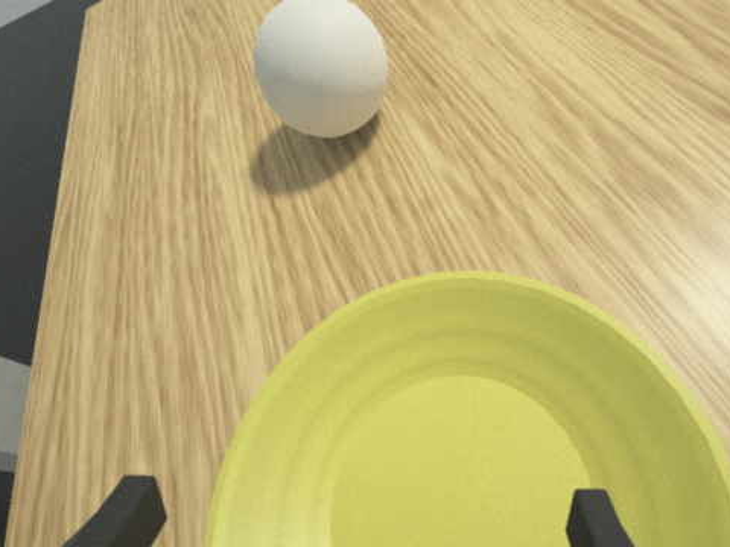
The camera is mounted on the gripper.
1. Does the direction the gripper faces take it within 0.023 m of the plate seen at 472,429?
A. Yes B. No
B. No
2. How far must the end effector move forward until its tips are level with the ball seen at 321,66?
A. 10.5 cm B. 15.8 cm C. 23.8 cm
B. 15.8 cm
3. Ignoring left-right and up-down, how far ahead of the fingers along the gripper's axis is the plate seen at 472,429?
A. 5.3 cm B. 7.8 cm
A. 5.3 cm
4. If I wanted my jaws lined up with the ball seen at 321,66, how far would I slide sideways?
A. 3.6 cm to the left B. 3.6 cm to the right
A. 3.6 cm to the left
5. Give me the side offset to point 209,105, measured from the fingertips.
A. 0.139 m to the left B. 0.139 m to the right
A. 0.139 m to the left
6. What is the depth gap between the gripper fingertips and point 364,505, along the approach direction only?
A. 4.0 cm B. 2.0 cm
A. 4.0 cm
